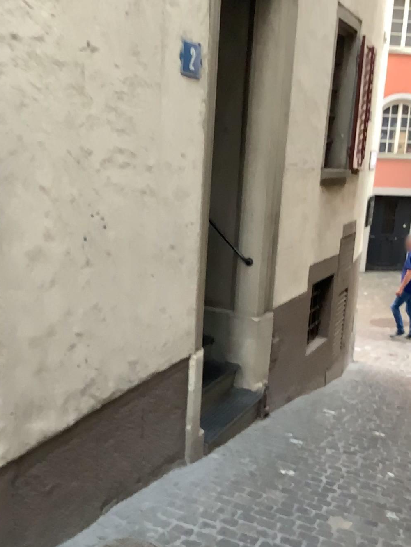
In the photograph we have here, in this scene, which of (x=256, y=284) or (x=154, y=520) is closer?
(x=154, y=520)

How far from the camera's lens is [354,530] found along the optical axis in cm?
317

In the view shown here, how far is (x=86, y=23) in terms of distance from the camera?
2483 millimetres

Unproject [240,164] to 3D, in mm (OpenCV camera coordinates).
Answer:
(255, -798, 4894)

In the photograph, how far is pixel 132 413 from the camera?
325cm

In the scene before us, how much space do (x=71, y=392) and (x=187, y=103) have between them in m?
1.60

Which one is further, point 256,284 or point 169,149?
point 256,284

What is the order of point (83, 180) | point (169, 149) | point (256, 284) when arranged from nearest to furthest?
1. point (83, 180)
2. point (169, 149)
3. point (256, 284)

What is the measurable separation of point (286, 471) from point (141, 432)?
97 cm

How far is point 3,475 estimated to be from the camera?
2.36 metres

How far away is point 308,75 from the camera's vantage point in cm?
499

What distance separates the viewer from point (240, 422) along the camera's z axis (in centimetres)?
453

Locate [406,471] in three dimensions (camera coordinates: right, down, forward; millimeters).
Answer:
(1267, 1253, 4147)

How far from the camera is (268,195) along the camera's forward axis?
4883mm

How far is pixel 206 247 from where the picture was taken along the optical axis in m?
4.95

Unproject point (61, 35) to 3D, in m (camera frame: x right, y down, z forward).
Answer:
(-0.51, -0.84, 2.35)

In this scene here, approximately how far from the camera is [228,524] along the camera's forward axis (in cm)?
302

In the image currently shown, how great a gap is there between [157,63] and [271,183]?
6.49 feet

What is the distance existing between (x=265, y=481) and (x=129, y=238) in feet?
5.25

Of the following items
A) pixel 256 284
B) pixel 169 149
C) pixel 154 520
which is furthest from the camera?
pixel 256 284

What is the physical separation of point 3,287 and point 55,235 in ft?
1.06

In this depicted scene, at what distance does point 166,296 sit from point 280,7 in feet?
7.95
